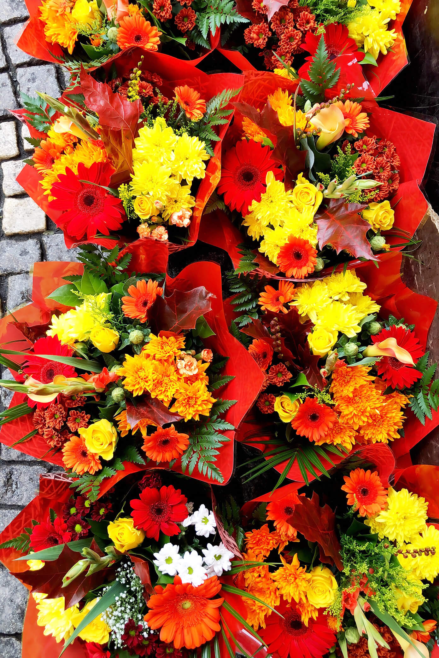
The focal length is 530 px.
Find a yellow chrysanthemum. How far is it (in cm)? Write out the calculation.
Pixel: (403, 516)
Opposite edges: (395, 541), (409, 491)
Size in pixels = sqrt((409 - 395)^2 + (541 - 491)^2) = 52 px
Physical size: about 7.5 cm
Depth = focal length * physical size / size in pixels = 530 * 7.5 / 52 = 76.4 cm
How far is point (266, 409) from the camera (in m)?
0.79
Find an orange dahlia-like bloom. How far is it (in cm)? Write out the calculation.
Pixel: (185, 612)
Opposite edges: (147, 624), (223, 601)
Size in pixels = sqrt((223 - 147)^2 + (624 - 601)^2) = 79 px
Physical size: about 10.4 cm
Depth = focal length * physical size / size in pixels = 530 * 10.4 / 79 = 69.8 cm
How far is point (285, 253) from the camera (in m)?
0.76
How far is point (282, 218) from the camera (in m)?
0.78
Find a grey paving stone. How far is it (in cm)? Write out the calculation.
Pixel: (38, 80)
Opposite edges: (16, 76), (57, 84)
Size in pixels = sqrt((57 - 16)^2 + (84 - 76)^2) = 42 px
Physical size: about 8.8 cm
Depth = focal length * physical size / size in pixels = 530 * 8.8 / 42 = 111.0 cm
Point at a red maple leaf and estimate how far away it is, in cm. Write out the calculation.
Pixel: (318, 528)
Opposite edges: (299, 496), (342, 570)
Size in pixels = sqrt((342 - 299)^2 + (570 - 496)^2) = 86 px
Physical size: about 12.0 cm
Depth = focal length * physical size / size in pixels = 530 * 12.0 / 86 = 74.0 cm
